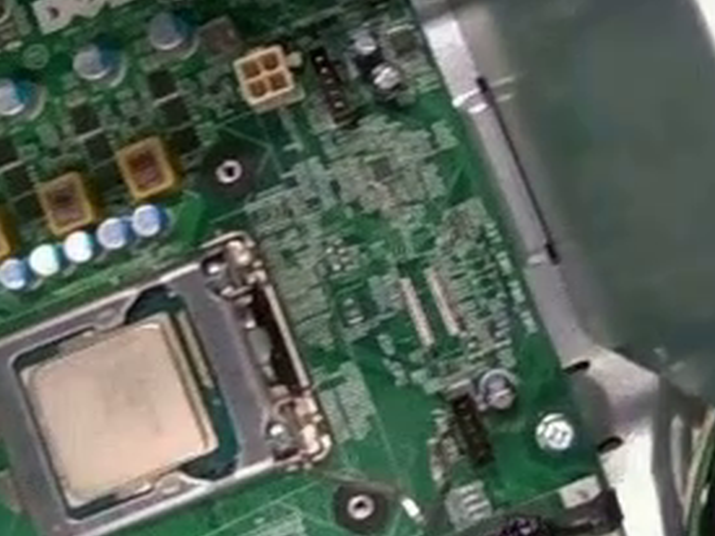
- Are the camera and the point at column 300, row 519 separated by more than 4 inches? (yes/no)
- yes
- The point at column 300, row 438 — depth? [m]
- The camera is 0.218 meters from the point at column 300, row 438.
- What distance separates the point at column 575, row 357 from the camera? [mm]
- Looks like 226 millimeters.
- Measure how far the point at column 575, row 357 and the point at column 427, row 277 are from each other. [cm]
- 3.8 centimeters
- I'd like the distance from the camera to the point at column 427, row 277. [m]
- About 0.219 meters from the camera.
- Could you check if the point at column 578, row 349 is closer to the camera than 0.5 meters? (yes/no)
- yes
